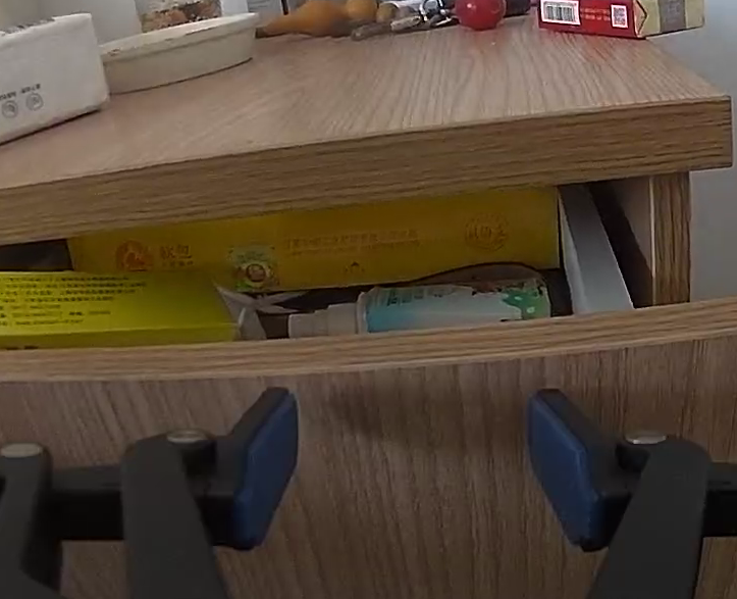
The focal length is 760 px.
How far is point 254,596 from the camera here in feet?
0.589

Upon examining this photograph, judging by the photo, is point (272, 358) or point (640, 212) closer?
point (272, 358)

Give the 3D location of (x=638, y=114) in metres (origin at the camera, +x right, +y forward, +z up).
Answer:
(0.087, 0.229, 0.059)

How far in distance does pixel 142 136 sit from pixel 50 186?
5.5 centimetres

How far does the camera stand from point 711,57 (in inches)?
24.87

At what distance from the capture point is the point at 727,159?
0.231 meters

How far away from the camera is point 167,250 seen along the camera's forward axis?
14.84 inches

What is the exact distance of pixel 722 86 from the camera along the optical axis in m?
0.643

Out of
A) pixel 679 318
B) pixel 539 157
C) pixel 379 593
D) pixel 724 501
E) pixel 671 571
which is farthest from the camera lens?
pixel 539 157

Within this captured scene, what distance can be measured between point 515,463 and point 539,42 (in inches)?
10.95

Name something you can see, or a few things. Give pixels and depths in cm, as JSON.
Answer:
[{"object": "red box", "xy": [612, 13], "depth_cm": 34.5}, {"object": "red ball", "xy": [484, 8], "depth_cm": 43.6}, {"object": "small bottle", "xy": [449, 306], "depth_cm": 35.1}]

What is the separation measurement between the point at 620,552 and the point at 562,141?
0.616 feet

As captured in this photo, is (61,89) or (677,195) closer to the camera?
(677,195)

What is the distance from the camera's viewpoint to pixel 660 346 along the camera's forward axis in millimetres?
138

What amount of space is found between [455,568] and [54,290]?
0.211 meters

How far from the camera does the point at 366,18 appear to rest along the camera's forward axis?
537 millimetres

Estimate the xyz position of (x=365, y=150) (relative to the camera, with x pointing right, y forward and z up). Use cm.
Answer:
(-0.1, 24.7, 4.9)

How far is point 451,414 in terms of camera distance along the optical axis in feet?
0.490
